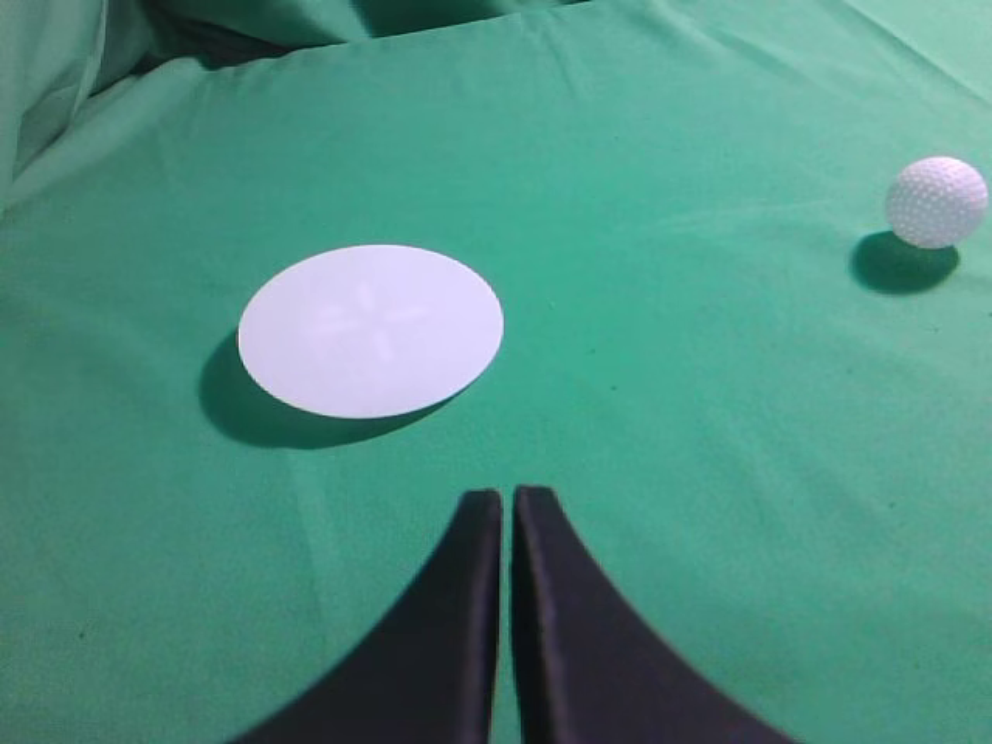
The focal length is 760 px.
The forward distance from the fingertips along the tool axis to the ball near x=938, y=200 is 9.0 in.
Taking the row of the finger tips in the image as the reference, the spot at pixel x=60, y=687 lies below it.
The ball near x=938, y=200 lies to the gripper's right.
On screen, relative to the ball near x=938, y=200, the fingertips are lower.
